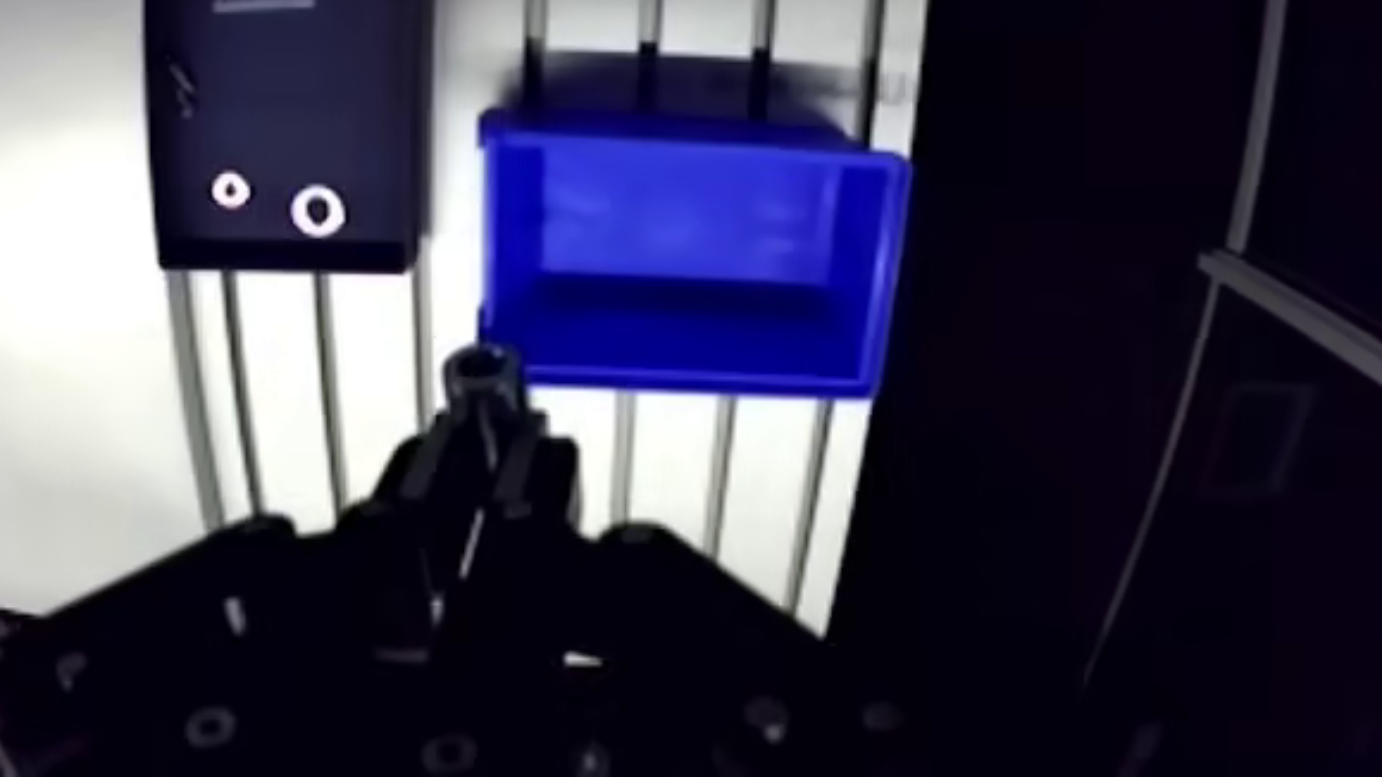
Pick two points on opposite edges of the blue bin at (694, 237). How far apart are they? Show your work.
Actual size ≈ 17.0 cm
Edge pixels: (486, 245), (896, 263)
Size in the image = √((896 − 486)² + (263 − 245)²) = 410 px
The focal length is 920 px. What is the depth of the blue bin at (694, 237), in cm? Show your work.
Distance = focal length × actual size ÷ size in the image = 920 × 17.0 ÷ 410 = 38.1 cm
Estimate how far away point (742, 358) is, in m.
0.383
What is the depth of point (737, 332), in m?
0.404
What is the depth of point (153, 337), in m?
0.413
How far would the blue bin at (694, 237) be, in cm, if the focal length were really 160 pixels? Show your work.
Distance = focal length × actual size ÷ size in the image = 160 × 17.0 ÷ 410 = 6.6 cm
